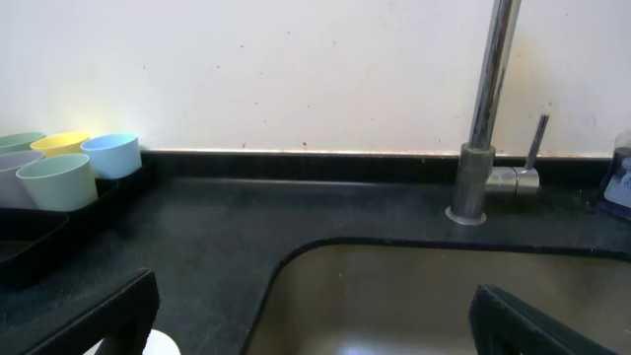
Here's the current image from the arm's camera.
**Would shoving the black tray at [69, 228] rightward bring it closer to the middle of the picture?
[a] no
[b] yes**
b

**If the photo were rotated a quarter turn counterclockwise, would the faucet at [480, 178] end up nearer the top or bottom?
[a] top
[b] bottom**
a

